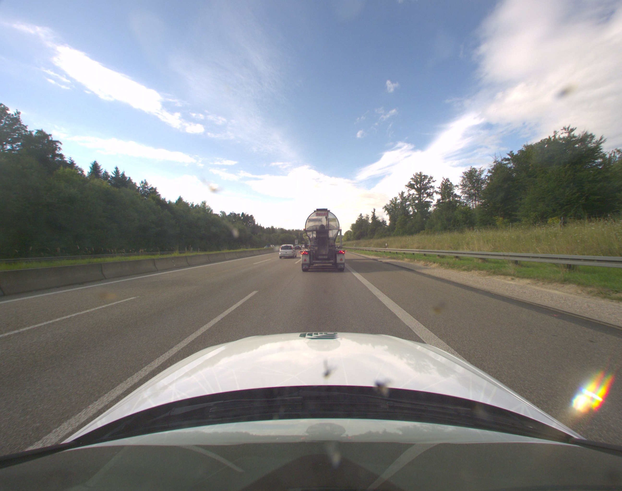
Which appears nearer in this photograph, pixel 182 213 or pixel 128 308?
pixel 128 308

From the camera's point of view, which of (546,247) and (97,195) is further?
(97,195)

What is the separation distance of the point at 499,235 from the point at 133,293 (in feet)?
66.3

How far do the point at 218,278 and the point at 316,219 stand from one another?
6.00 m

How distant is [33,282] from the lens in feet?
28.1

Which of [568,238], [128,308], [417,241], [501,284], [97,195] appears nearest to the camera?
[128,308]

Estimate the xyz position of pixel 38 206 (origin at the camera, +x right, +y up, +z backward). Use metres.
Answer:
(-33.23, 4.45, -27.87)

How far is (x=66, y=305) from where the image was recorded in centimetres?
633

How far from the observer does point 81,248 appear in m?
31.2

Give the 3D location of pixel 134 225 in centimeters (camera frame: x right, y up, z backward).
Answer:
(-2937, 308, -3791)

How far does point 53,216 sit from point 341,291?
123 ft

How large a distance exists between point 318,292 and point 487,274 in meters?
7.65

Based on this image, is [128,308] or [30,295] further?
[30,295]

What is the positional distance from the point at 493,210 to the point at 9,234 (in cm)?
7113

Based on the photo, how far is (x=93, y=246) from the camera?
3253 centimetres

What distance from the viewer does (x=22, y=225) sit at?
27.2 m

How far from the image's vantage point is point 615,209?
29197 millimetres

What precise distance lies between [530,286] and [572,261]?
1.79 m

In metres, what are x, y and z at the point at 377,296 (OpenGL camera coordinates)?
(1.78, -1.48, -6.67)

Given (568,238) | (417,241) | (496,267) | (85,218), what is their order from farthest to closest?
(85,218) → (417,241) → (568,238) → (496,267)

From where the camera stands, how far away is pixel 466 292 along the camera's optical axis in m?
6.86

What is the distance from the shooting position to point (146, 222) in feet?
137

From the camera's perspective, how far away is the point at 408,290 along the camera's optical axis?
7459mm
